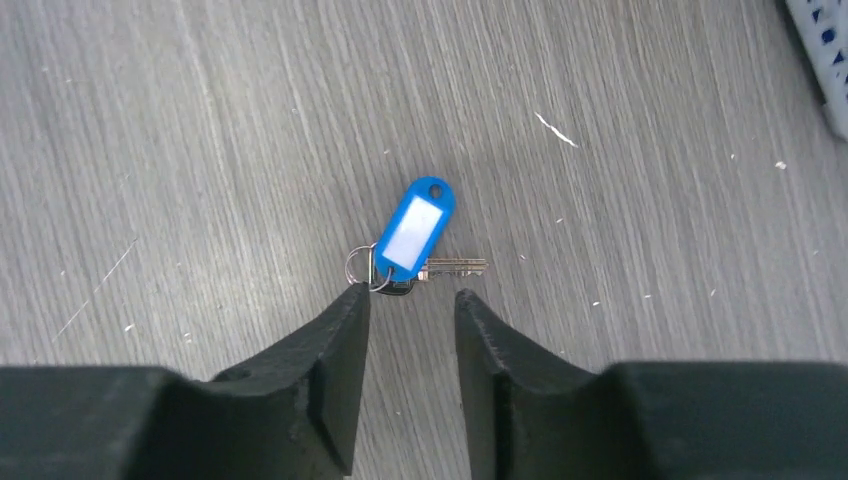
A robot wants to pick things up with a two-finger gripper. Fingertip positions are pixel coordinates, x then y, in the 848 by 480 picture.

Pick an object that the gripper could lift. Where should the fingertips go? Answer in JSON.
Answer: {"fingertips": [[355, 220], [454, 248]]}

